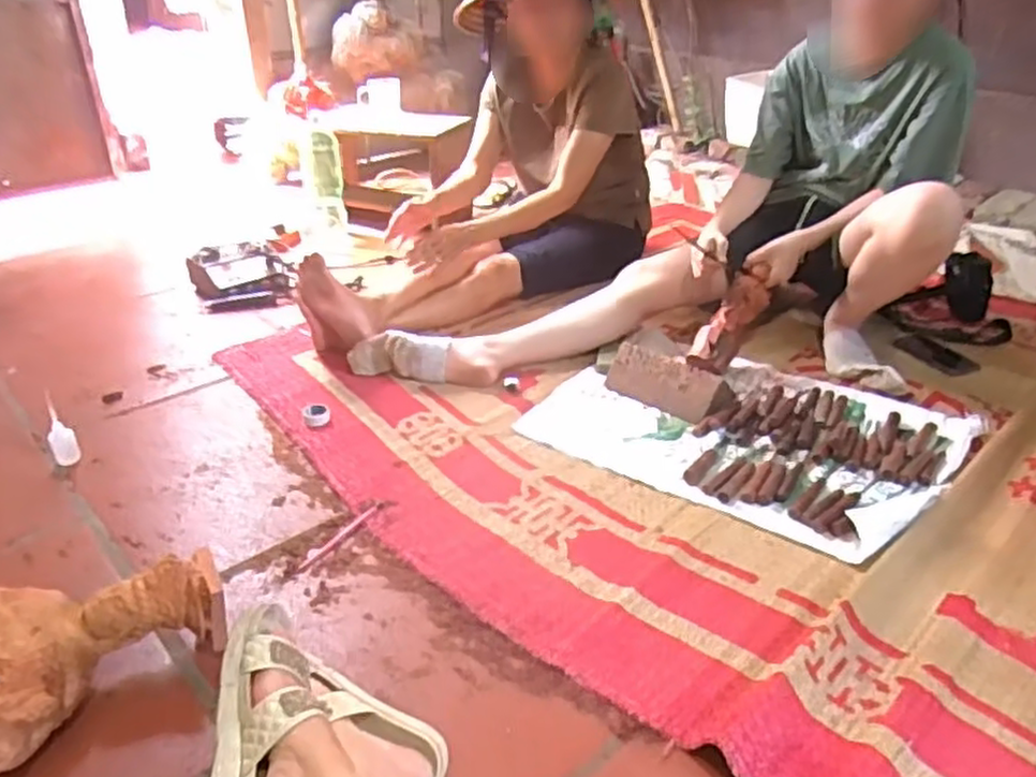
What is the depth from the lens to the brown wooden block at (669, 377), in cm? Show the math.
Opposite edges: (614, 357), (731, 405)
Physical span across the view ≈ 23.1 cm
Apparent span = sqrt((731 - 614)^2 + (405 - 357)^2) = 126 px
Focal length ≈ 770 px
Distance from the camera = focal length * physical span / apparent span = 770 * 23.1 / 126 = 141.2 cm
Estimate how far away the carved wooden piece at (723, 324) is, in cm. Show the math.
Opposite edges: (759, 277), (699, 368)
Physical span across the view ≈ 21.0 cm
Apparent span = sqrt((759 - 699)^2 + (368 - 277)^2) = 109 px
Distance from the camera = focal length * physical span / apparent span = 770 * 21.0 / 109 = 148.3 cm
